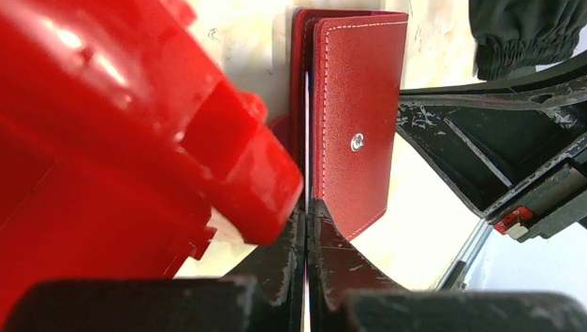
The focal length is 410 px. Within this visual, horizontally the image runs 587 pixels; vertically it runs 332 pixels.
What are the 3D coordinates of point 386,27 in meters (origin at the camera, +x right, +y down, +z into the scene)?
(0.042, -0.062, 0.178)

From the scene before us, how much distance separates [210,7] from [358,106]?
76 millimetres

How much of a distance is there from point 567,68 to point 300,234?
0.173 metres

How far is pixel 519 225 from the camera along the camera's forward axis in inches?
7.60

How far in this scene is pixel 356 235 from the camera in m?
0.198

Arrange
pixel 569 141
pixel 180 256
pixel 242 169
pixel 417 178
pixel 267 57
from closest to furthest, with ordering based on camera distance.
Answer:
pixel 242 169 < pixel 180 256 < pixel 267 57 < pixel 569 141 < pixel 417 178

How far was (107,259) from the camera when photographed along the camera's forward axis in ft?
0.278

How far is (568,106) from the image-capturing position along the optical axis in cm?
17.3

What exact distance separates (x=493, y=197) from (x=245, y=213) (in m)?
0.193

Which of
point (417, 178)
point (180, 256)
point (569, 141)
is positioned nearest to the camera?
point (180, 256)

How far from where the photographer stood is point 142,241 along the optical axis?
0.273 feet

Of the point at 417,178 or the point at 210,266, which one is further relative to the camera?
the point at 417,178

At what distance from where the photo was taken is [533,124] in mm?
186

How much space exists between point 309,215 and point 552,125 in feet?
0.436

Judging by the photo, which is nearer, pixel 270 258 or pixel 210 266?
pixel 270 258

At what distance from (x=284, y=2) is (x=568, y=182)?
0.149 m

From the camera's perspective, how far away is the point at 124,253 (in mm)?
84

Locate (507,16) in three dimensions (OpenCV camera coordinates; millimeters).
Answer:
(181, -126, 330)

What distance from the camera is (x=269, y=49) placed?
0.151 metres

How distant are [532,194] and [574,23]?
0.264 m

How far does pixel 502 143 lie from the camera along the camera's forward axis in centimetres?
19.7

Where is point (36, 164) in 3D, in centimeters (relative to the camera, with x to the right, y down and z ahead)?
(-6.0, 0.0, 9.6)
